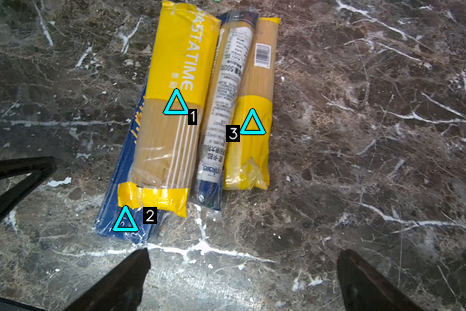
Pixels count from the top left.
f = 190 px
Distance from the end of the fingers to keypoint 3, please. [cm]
approx. 19.4 centimeters
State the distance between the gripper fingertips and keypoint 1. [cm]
approx. 19.5 centimeters
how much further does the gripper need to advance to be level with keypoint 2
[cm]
approx. 11.4 centimeters
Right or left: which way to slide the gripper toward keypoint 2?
left
